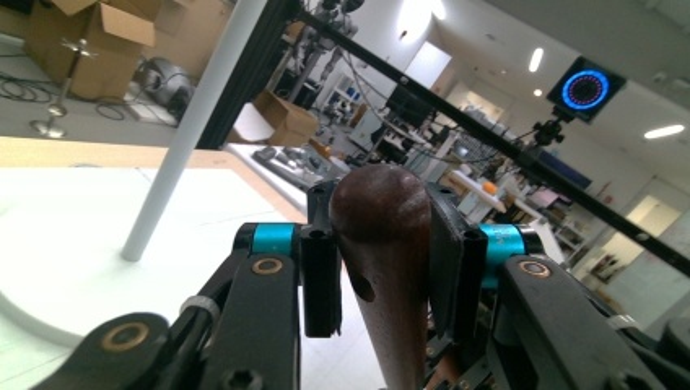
### Which one is more distant from the lens: pixel [62, 311] or pixel [323, 26]?
Pixel [323, 26]

### What margin of depth does pixel [174, 36] have over pixel [91, 288] in mm?
2172 mm

### distance camera pixel [614, 86]
Give it in mm.
804 mm

### Please report the distance between the lens and pixel [209, 142]. Give it in mm.
1408 mm

